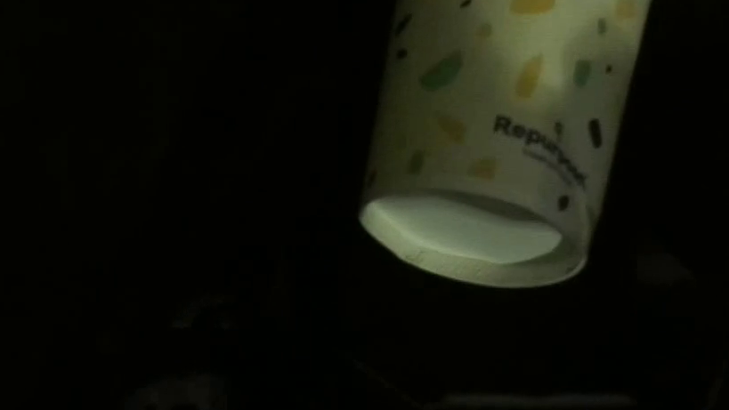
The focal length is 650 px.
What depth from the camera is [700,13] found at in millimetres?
192

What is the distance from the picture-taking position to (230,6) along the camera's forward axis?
0.678 ft

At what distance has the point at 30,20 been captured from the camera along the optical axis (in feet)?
0.69

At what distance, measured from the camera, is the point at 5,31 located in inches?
8.23

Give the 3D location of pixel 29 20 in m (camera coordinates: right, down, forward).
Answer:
(-0.111, -0.061, 0.210)

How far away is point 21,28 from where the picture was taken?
209mm

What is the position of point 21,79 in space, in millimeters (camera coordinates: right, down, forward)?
(-109, -40, 203)

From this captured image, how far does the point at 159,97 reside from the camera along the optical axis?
0.20m

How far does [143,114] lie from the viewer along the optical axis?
198 millimetres

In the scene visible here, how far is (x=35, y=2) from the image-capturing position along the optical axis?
21.2 cm

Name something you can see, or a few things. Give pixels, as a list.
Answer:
- cup (512, 61)
